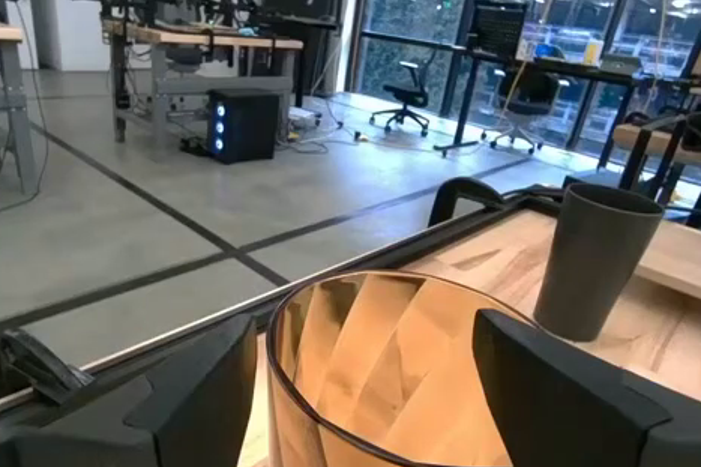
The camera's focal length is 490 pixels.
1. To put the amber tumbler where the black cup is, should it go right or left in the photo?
right
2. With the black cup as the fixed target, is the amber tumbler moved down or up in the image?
up
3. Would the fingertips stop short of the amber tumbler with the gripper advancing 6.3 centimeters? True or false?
False
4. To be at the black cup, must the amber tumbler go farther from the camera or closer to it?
farther
